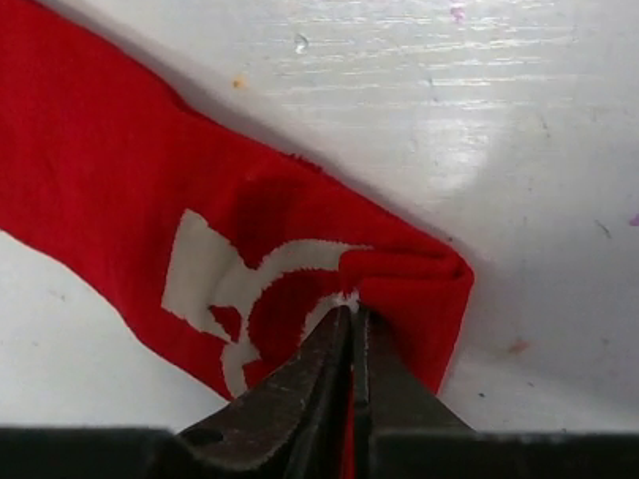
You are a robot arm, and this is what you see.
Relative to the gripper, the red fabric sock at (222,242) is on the left.
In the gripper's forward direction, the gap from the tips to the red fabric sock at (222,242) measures 2.3cm.
